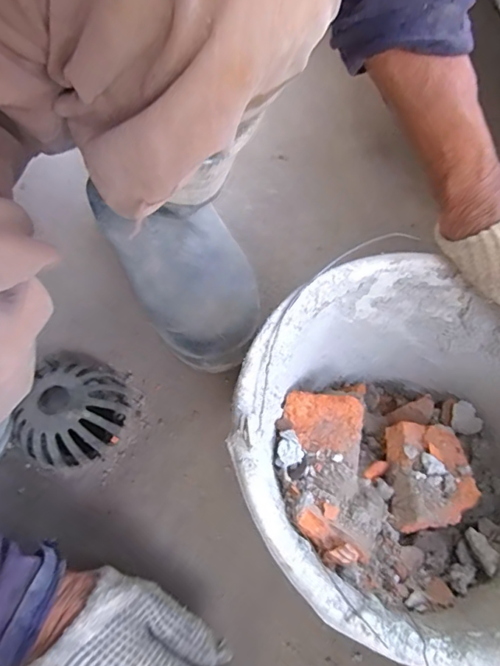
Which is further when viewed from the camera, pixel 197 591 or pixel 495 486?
pixel 197 591

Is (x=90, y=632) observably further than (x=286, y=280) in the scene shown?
No

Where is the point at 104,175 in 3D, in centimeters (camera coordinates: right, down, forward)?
(-8.0, -8.6, 29.0)

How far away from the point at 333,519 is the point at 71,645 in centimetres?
18.6

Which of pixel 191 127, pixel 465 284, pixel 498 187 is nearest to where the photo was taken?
pixel 191 127

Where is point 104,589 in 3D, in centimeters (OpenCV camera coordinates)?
(-9.9, 17.5, 33.4)

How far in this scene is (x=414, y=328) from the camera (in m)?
0.39

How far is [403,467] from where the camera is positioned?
32.9 centimetres

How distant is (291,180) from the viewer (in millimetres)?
610

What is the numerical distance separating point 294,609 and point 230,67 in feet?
1.23

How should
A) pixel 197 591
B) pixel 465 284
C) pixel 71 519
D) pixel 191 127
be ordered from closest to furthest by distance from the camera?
pixel 191 127 < pixel 465 284 < pixel 197 591 < pixel 71 519

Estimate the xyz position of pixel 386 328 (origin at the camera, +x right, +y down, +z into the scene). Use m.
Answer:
(0.110, -0.003, 0.394)

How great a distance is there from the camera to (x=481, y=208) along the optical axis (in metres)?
0.30

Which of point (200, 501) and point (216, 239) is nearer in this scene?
point (200, 501)

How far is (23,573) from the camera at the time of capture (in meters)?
0.34

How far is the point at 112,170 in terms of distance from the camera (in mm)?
281

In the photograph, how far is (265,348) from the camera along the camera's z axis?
1.025ft

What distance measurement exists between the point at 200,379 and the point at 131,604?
216 mm

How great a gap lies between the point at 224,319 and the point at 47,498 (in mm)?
228

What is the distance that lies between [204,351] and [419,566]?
0.24m

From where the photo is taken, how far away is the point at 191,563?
40.6 centimetres

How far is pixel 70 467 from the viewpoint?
1.527 ft
